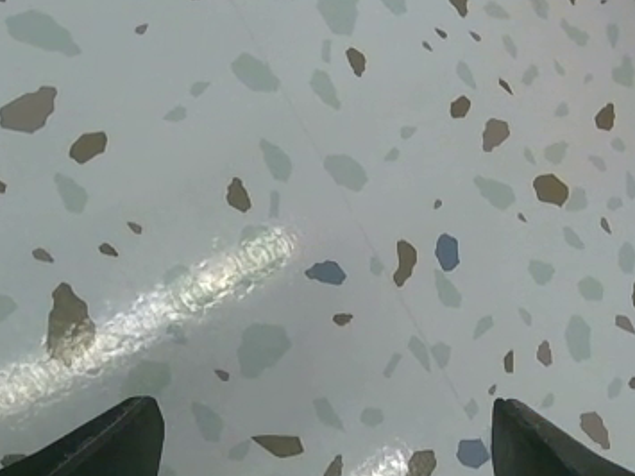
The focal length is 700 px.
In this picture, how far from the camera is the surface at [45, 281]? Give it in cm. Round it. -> It's 22cm away.
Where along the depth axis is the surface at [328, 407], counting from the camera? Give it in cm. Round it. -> Depth: 25cm.
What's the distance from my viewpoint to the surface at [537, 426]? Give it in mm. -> Its depth is about 117mm.
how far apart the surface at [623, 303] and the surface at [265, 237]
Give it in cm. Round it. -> Estimated: 18cm.
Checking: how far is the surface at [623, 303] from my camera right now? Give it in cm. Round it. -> 32cm, roughly.
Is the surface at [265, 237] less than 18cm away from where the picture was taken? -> no
